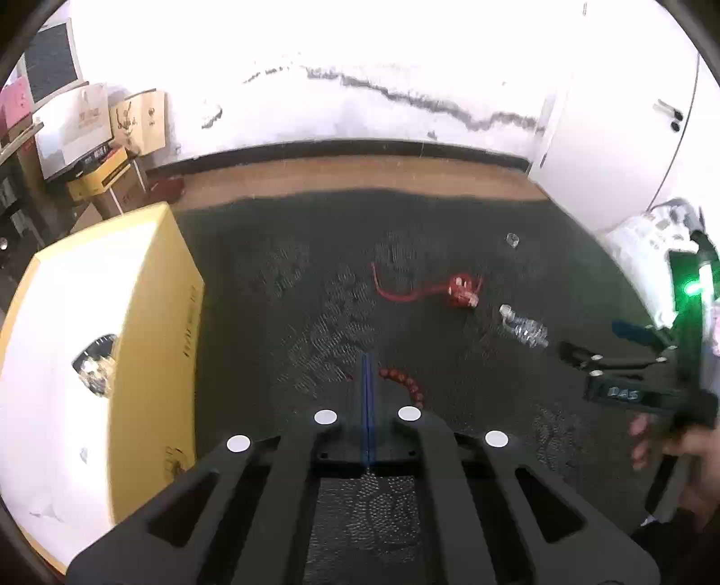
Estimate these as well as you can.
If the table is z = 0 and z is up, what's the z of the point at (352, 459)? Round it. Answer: Its height is 14 cm.
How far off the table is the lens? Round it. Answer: It's 22 cm up.
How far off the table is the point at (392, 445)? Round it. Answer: It's 13 cm up.
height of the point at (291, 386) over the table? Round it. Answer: Its height is 0 cm.
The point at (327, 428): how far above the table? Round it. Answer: It's 13 cm up.
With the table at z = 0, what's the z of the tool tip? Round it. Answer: The drop is 10 cm.
